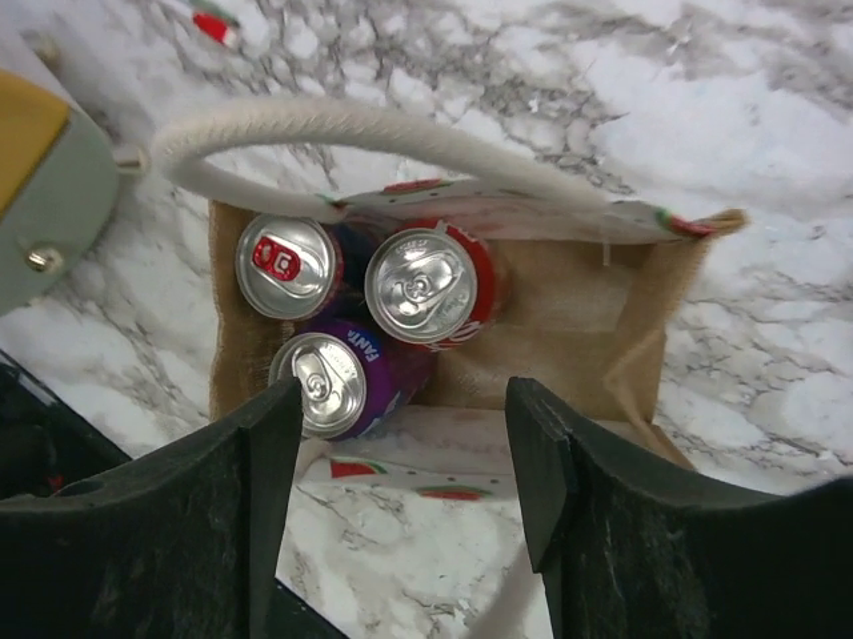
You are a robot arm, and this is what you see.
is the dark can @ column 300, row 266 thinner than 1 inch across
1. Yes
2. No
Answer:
2
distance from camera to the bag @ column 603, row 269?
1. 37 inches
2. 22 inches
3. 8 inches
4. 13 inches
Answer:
4
